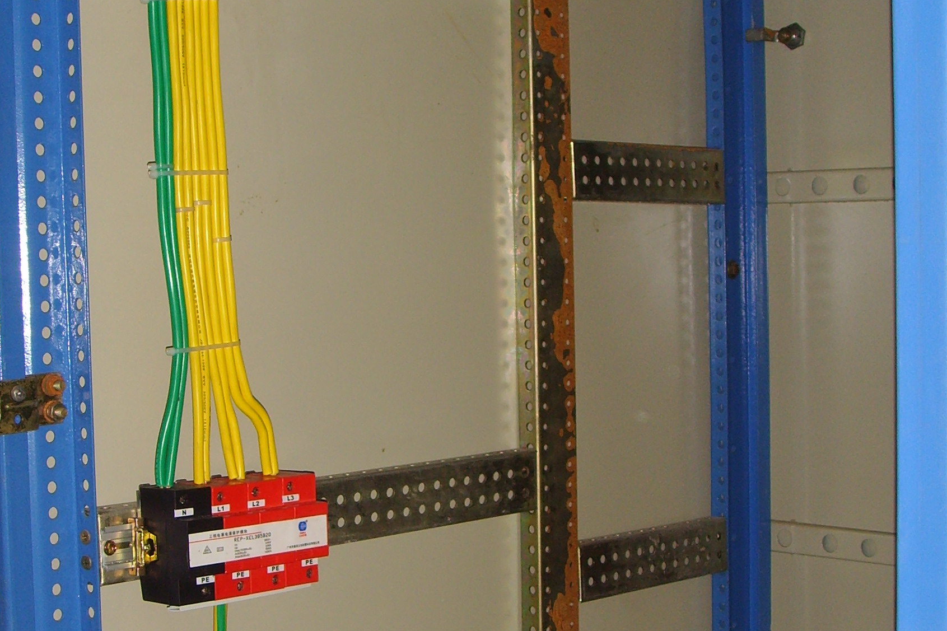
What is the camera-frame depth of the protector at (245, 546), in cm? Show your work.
Opposite edges: (143, 556), (328, 534)
Physical span across the view ≈ 15.1 cm
Span in pixels = √((328 − 143)² + (556 − 534)²) = 186 px
Focal length ≈ 1780 px
Distance from the camera = focal length × physical span ÷ span in pixels = 1780 × 15.1 ÷ 186 = 144.5 cm
